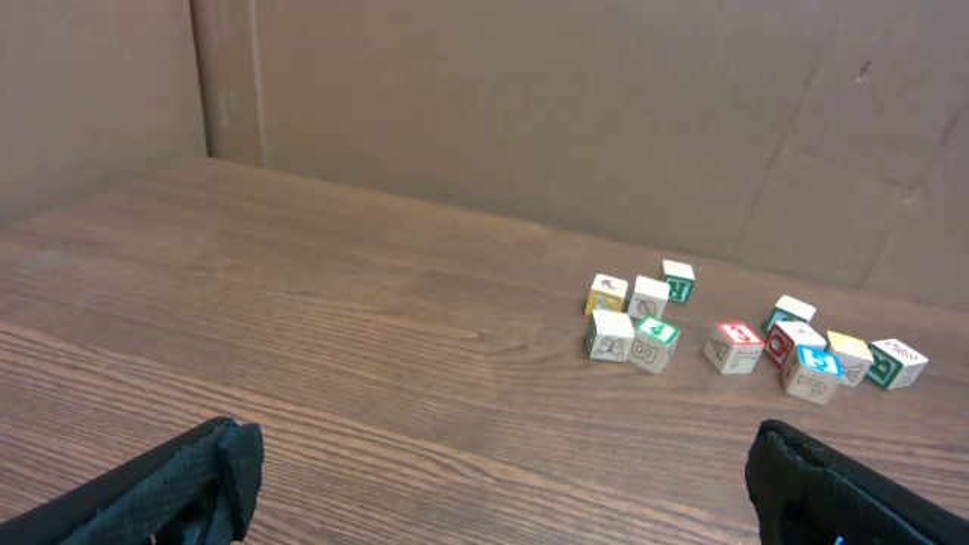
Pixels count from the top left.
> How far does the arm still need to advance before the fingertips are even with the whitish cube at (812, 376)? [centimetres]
roughly 23.4 centimetres
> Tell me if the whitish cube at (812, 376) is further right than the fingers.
yes
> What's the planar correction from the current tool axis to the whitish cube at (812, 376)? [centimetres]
25.3 centimetres to the right, then 16.5 centimetres down
